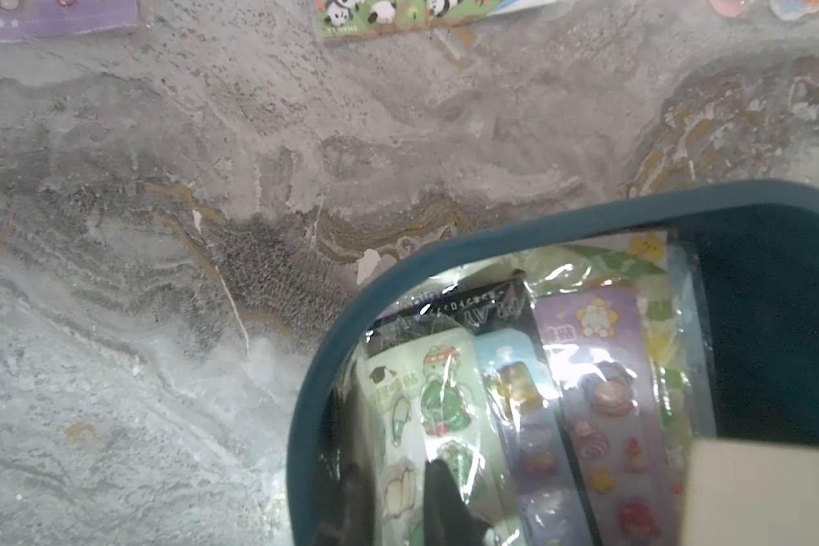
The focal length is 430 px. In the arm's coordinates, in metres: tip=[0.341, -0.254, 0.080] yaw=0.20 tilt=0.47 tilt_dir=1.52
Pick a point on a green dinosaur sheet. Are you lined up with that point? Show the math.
Green dinosaur sheet: at (449, 396)
Going straight down, the gripper lands at: (374, 380)
Offset right in the image ≈ 0.022 m
Offset up in the image ≈ 0.003 m
Image right, in the arm's axes = (cos(yaw), sin(yaw)) = (cos(0.20), sin(0.20)) = (0.980, 0.199)
Image up, in the arm's axes = (-sin(yaw), cos(yaw)) = (-0.199, 0.980)
Move = offset right × image right + offset up × image up = 0.022 × (0.980, 0.199) + 0.003 × (-0.199, 0.980) = (0.021, 0.007) m
Target = tip + move = (0.341, -0.254) + (0.021, 0.007) = (0.362, -0.247) m
Distance to move = √(0.021² + 0.007²) = 0.022 m
Lined up (within 0.02 m)? 0.022 ≥ 0.02, so no
